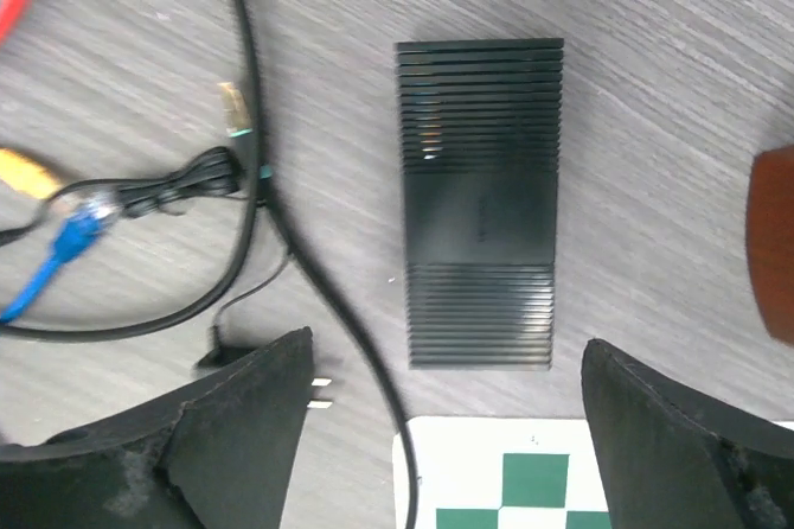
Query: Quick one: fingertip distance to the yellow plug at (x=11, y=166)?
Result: The gap is 23.3 cm.
